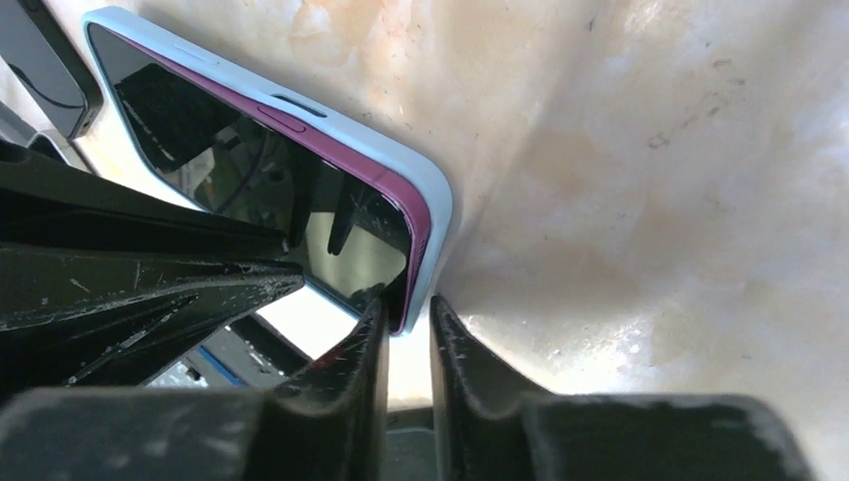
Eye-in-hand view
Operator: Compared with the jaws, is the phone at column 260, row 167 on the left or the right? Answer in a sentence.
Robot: In the photo, the phone at column 260, row 167 is found to the left of the gripper.
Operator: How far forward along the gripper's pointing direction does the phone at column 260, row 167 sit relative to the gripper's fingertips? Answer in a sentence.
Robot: Along the tool axis, the phone at column 260, row 167 sits beyond the tool tip by 32 millimeters.
